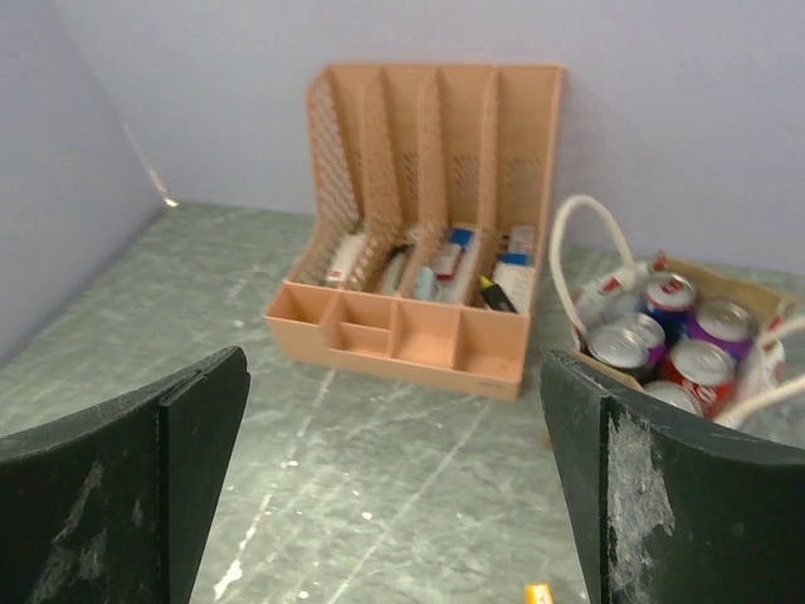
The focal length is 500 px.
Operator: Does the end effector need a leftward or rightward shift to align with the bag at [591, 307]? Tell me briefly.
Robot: My answer: right.
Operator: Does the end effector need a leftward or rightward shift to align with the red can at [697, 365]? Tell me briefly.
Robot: My answer: right.
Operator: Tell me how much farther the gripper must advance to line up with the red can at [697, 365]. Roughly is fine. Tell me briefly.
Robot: 170 millimeters from the fingertips.
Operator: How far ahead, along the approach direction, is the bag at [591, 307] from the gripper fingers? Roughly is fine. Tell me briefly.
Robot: 259 millimeters.
